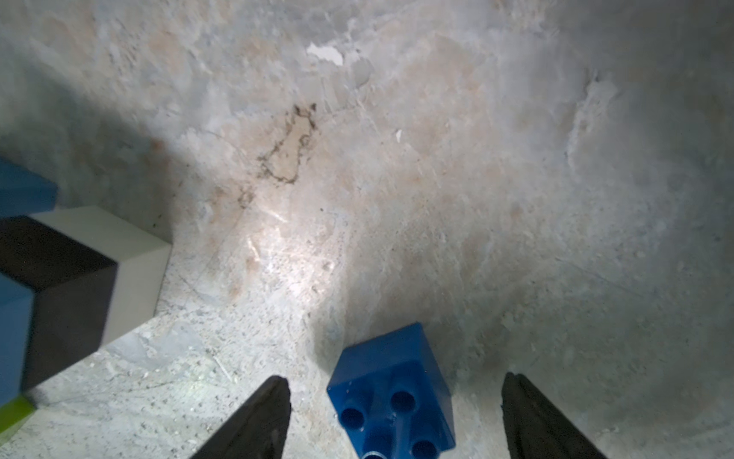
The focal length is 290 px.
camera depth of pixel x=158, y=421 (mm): 132
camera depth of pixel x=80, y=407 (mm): 136
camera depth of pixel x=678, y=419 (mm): 93
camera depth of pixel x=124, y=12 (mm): 93
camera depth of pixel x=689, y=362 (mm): 88
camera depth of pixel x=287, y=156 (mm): 95
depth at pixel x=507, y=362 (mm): 99
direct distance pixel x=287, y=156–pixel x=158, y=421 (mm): 122
